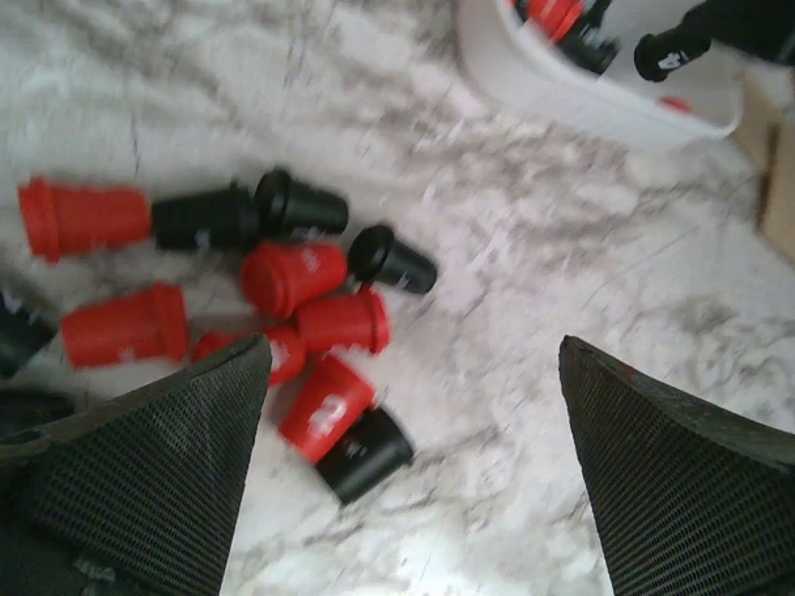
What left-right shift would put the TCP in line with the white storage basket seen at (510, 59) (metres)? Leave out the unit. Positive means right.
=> 0.064
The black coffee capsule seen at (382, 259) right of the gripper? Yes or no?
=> No
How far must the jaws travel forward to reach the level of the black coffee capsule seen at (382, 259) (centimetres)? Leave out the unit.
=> 9.3
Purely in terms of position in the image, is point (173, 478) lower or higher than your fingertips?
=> Lower
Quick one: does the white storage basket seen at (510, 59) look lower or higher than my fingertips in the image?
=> Higher
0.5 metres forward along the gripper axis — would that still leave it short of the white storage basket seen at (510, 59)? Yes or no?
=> No
